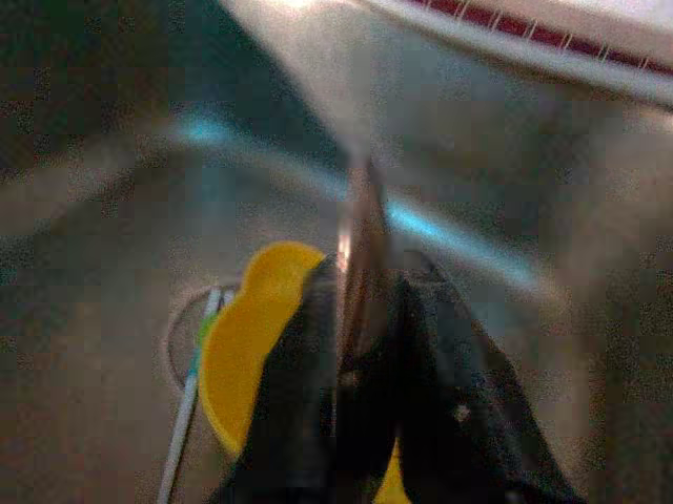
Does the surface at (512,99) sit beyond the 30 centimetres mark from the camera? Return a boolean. false
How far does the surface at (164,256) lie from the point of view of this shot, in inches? It's 11.2 inches away.
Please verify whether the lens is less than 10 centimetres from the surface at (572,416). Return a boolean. false
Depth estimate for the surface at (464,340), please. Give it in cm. The surface at (464,340) sits about 6.3 centimetres away.
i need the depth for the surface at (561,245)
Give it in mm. It's 253 millimetres away.
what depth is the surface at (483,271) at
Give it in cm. Maybe 28.3 centimetres.
